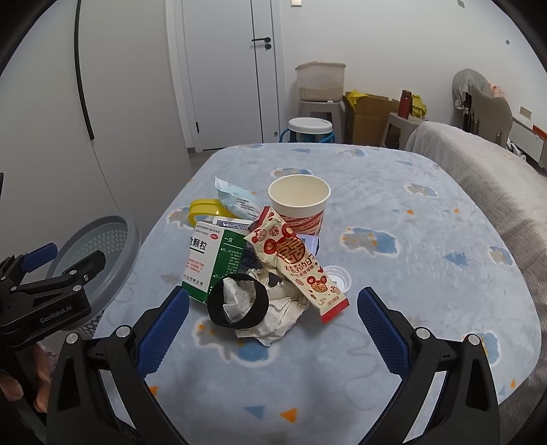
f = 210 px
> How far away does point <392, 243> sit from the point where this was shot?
Approx. 267 mm
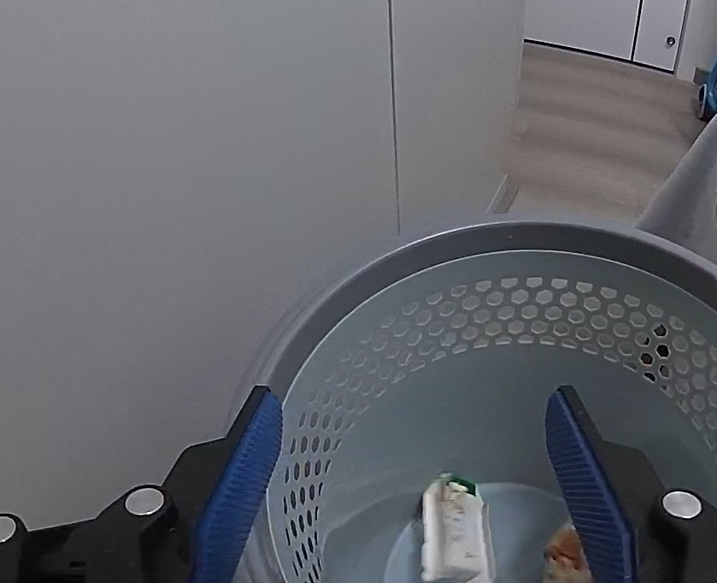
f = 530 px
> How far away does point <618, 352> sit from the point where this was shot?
Approx. 287 mm
